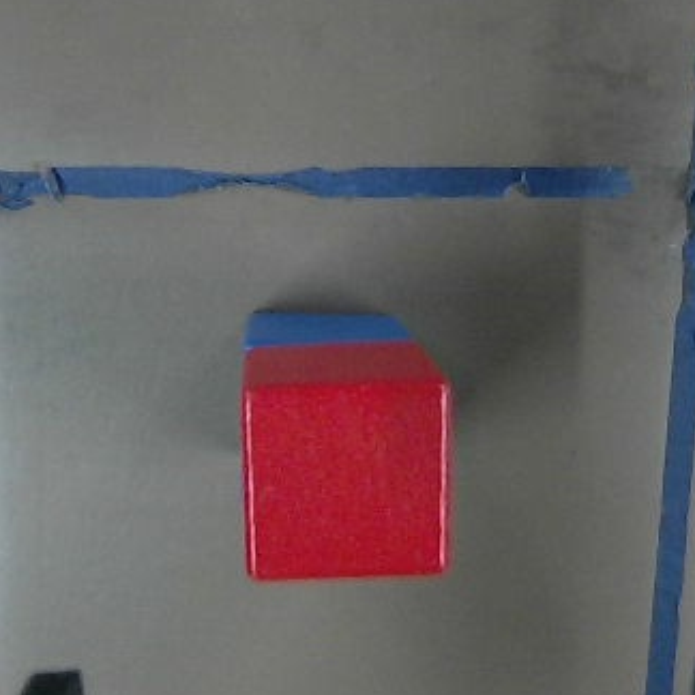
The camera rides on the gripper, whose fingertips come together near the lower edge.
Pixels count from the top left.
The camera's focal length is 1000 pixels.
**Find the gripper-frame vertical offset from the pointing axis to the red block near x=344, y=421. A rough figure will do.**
Up 3 centimetres.

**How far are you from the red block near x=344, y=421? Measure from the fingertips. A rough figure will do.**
8 centimetres.

